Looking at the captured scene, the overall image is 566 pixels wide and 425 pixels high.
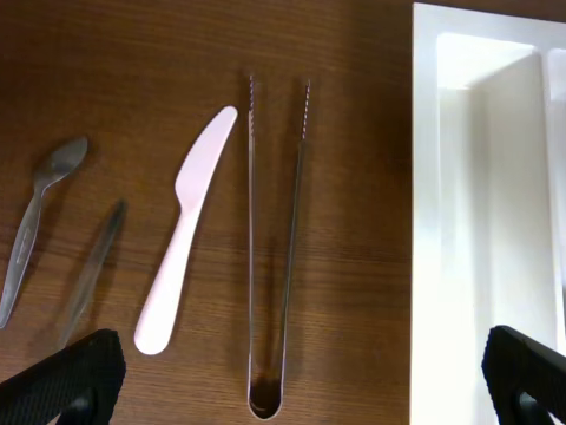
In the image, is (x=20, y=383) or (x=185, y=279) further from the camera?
(x=185, y=279)

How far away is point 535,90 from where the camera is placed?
244mm

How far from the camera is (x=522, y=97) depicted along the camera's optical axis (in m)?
0.254

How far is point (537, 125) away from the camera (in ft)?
0.789

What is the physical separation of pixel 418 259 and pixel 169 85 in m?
0.208

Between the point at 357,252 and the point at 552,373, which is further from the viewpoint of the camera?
the point at 357,252

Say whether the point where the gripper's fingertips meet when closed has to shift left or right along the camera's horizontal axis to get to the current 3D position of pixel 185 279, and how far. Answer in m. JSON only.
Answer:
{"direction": "left", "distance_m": 0.068}

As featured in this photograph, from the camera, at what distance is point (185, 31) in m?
0.288

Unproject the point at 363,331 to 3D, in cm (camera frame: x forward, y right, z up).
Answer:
(25.5, 5.5, -8.0)

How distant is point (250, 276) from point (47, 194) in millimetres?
145

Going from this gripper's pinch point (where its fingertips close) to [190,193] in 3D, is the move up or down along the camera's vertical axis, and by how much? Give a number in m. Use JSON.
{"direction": "up", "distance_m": 0.047}

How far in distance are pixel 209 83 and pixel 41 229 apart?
14.9 centimetres

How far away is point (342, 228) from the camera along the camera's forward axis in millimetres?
267

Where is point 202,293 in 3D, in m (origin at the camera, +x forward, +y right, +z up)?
(0.254, -0.053, -0.053)

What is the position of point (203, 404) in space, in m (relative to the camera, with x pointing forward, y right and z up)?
(0.242, -0.050, -0.120)

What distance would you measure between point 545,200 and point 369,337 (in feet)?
0.468

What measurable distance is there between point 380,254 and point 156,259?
0.497ft

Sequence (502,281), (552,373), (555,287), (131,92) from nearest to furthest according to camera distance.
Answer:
1. (552,373)
2. (555,287)
3. (502,281)
4. (131,92)

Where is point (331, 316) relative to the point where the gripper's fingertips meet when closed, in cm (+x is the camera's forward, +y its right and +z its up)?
(16.1, 2.8, -3.6)

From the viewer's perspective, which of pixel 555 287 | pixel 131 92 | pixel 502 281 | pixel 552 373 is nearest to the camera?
pixel 552 373

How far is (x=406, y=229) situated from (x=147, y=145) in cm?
19.1

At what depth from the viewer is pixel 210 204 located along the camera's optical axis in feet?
0.871

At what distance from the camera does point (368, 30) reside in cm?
29.7

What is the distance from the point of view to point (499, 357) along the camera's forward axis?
0.282 ft

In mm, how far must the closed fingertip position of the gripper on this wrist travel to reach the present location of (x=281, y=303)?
163

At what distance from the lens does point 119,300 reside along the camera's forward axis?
25.1 centimetres
